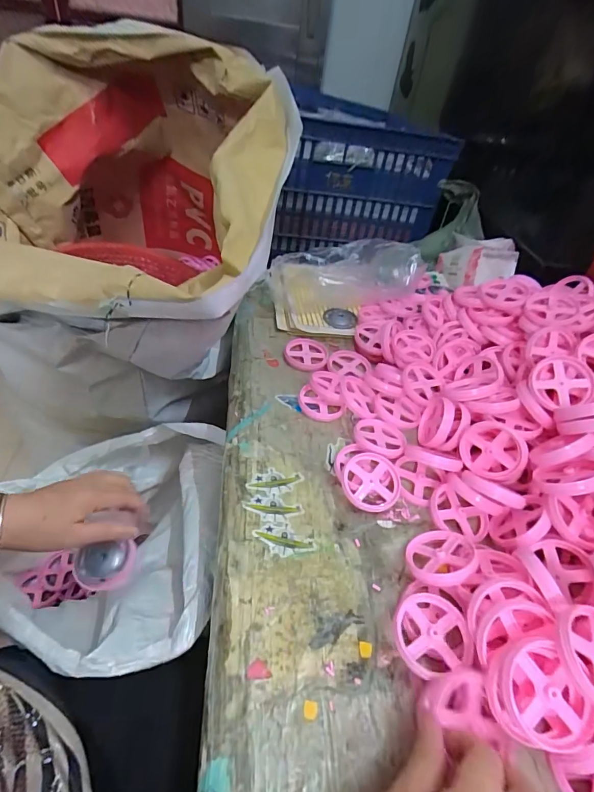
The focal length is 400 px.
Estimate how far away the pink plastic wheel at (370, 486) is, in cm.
43.7
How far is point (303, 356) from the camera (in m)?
0.598
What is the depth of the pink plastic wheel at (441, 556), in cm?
39.0
